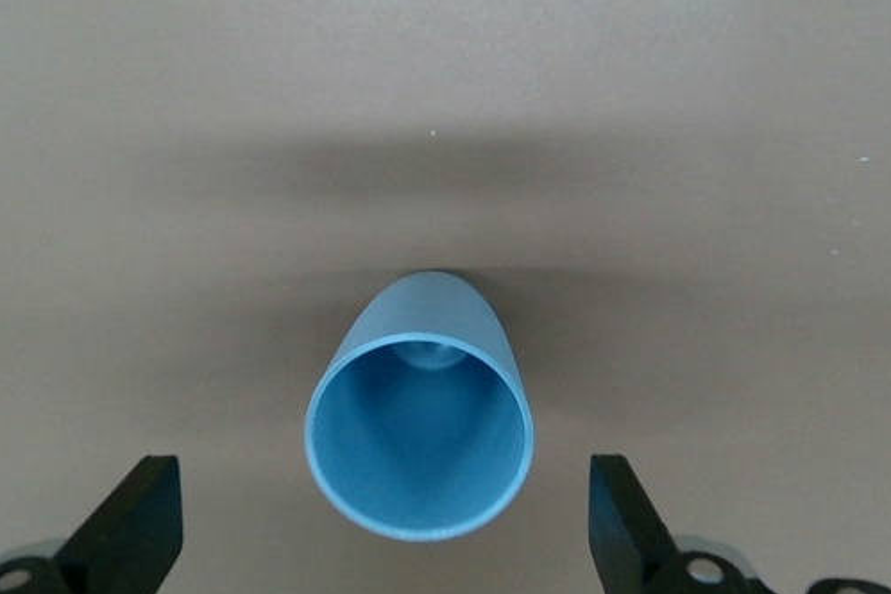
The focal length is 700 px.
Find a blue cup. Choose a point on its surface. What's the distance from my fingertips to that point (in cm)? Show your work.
Where the fingertips would meet: pixel (387, 470), depth ≈ 16.4 cm
Blue cup: pixel (419, 419), depth ≈ 31.4 cm
Forward = object depth - fingertip depth = 31.4 - 16.4 = 15.0 cm
Right of the fingertips ≈ 0.5 cm
Down from the fingertips ≈ 3.3 cm
Straight-line distance = √(forward² + right² + down²) = √(15.0² + 0.5² + 3.3²) = 15.4 cm
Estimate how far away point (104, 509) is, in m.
0.13
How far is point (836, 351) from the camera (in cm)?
32.4
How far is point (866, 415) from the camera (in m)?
0.33
